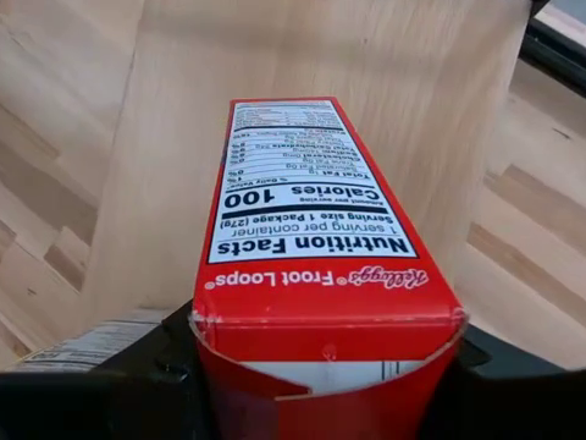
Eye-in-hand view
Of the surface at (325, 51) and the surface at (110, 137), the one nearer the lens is the surface at (325, 51).
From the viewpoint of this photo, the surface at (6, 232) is 15.7 inches away.
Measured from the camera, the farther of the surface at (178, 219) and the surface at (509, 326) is the surface at (509, 326).
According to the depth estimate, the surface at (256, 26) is 8.1 inches from the camera.
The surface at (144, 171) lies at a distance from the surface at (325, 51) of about 4.6 inches.
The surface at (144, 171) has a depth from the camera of 8.6 inches.
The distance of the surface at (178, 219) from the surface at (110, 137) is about 8.6 inches.
